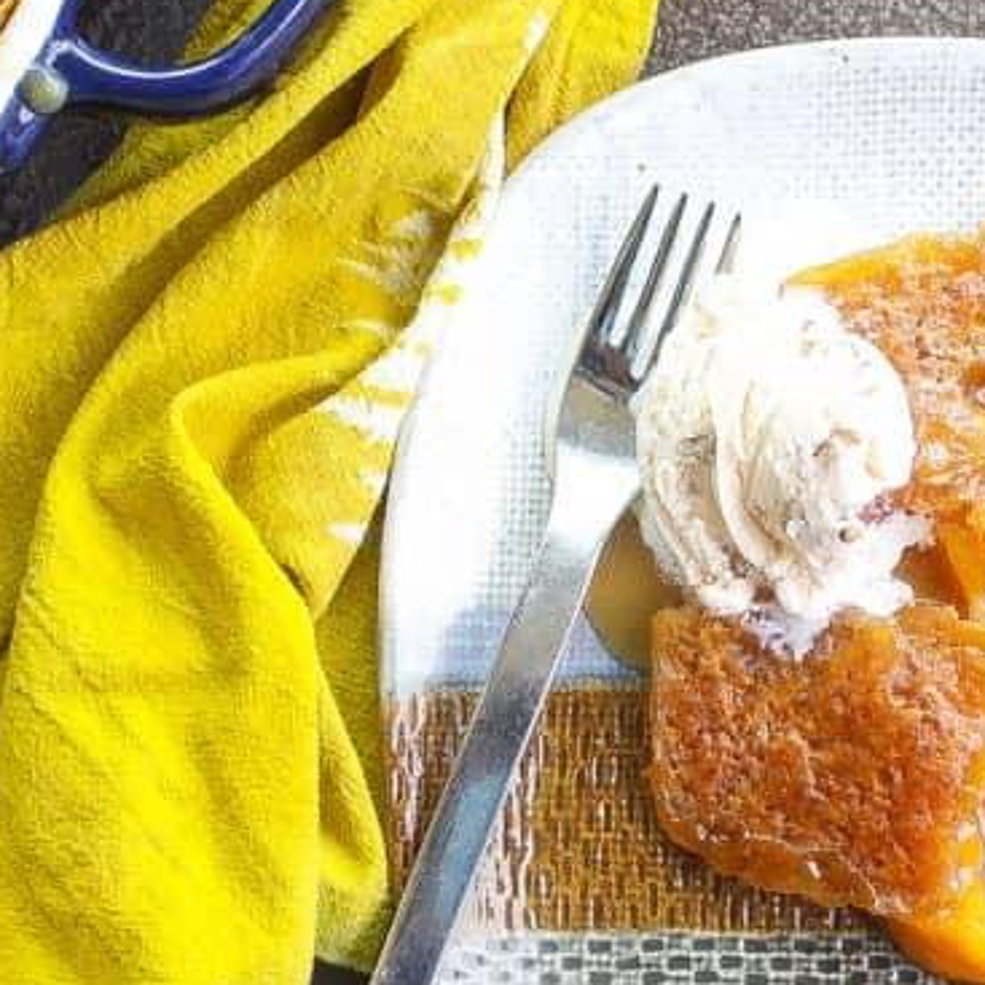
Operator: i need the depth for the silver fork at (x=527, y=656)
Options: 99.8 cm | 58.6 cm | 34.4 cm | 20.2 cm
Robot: 58.6 cm
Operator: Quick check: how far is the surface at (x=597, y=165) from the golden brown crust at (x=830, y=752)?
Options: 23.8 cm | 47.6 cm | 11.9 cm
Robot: 11.9 cm
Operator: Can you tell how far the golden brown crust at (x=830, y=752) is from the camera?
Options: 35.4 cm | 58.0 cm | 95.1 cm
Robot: 58.0 cm
